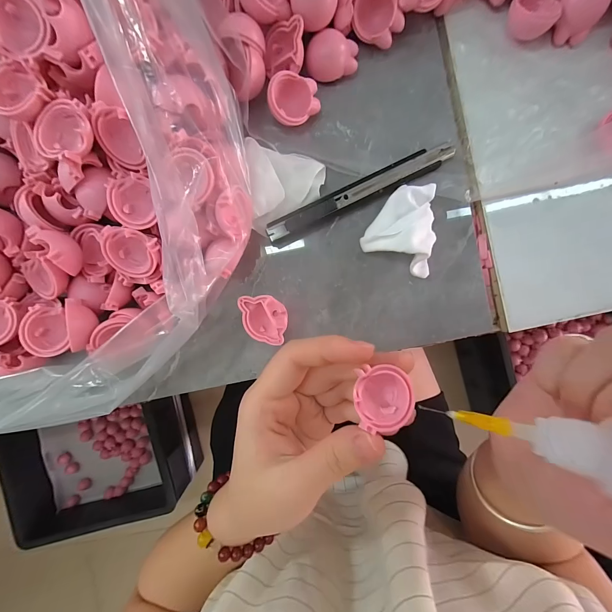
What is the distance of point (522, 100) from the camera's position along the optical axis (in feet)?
0.65

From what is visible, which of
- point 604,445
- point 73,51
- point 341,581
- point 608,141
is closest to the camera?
point 604,445

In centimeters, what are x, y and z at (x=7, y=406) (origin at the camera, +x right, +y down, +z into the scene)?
(-18.6, 6.3, 18.2)

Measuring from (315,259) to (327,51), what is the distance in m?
0.13

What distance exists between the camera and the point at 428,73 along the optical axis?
0.656 ft

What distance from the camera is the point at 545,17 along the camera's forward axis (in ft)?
0.60

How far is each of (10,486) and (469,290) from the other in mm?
1087

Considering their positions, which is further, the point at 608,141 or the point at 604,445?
the point at 608,141

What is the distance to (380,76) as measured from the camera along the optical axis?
7.89 inches

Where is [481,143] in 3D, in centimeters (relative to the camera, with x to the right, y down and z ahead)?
(12.0, -11.1, 20.0)

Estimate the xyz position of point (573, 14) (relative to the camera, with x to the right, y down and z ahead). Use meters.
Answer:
(0.168, -0.183, 0.183)

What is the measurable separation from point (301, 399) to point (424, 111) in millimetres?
209

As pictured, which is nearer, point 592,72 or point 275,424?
point 275,424

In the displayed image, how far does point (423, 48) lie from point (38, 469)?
3.803 ft

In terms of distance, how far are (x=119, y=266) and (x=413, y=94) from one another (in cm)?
22.3

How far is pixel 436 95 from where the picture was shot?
20.0cm

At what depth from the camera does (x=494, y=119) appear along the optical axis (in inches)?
7.85

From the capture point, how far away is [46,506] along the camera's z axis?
782mm

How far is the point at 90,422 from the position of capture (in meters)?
0.83

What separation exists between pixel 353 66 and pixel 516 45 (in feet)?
0.36

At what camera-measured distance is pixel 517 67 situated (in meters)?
0.20

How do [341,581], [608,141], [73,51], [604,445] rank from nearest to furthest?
[604,445], [73,51], [608,141], [341,581]

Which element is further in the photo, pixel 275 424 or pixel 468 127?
pixel 468 127
